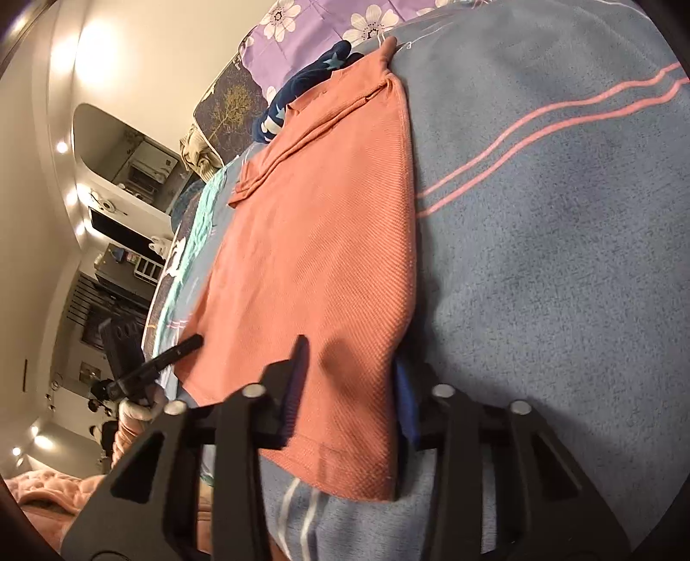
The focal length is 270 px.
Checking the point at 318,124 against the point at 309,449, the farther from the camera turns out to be the point at 318,124.
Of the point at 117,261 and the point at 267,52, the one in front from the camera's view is the point at 267,52.
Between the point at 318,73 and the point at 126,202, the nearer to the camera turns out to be the point at 318,73.
